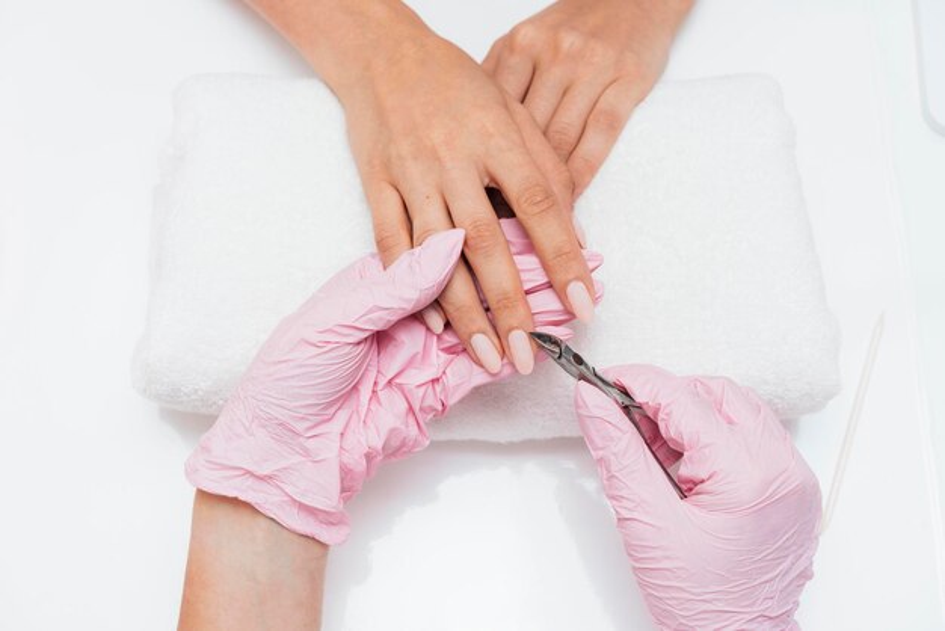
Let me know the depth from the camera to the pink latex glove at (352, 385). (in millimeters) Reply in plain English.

Around 637mm.

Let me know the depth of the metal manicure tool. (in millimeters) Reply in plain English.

Around 628mm.

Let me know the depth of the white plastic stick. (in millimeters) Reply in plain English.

Around 711mm.

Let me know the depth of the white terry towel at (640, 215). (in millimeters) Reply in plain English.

Around 676mm.

